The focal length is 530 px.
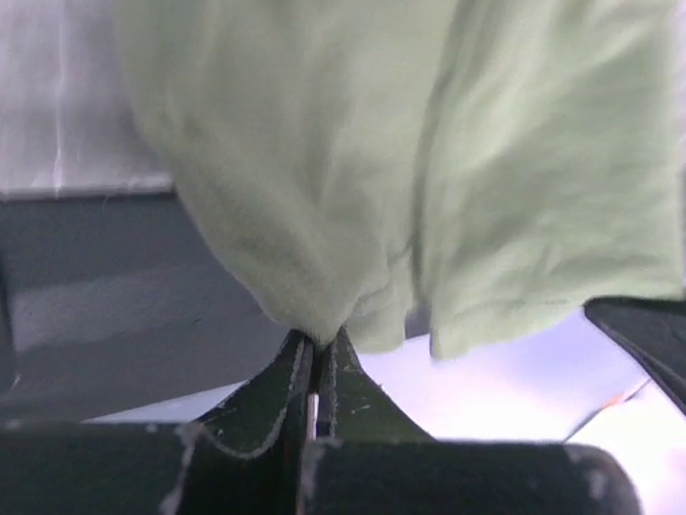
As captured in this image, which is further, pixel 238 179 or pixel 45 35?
pixel 238 179

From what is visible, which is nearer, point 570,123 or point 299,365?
point 299,365

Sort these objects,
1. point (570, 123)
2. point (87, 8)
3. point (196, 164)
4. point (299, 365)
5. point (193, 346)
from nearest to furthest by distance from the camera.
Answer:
point (299, 365) < point (87, 8) < point (196, 164) < point (570, 123) < point (193, 346)

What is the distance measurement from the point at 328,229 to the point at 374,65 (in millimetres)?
56

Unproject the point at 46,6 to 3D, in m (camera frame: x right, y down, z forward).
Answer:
(-0.071, -0.060, 0.127)

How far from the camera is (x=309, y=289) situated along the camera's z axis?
15.1cm

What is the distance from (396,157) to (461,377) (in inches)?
10.79

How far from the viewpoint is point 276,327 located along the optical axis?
252mm

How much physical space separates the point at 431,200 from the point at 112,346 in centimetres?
14.0

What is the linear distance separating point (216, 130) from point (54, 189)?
0.052 metres

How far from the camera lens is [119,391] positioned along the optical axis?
0.752ft

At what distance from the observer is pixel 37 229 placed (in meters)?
0.164

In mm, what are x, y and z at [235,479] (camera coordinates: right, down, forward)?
(-9, 19, 44)

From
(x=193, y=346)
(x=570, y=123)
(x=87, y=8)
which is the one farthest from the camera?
(x=193, y=346)

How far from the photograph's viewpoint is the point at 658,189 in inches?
8.04

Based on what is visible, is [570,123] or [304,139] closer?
[304,139]

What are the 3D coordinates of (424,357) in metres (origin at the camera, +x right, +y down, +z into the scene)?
(0.056, 0.069, 0.362)

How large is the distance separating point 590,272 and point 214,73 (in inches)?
6.38

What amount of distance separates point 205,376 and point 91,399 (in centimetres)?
5.0

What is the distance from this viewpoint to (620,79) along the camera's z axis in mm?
198

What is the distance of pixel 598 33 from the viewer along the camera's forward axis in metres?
0.192

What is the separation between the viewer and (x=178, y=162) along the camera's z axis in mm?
163

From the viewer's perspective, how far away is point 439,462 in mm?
32
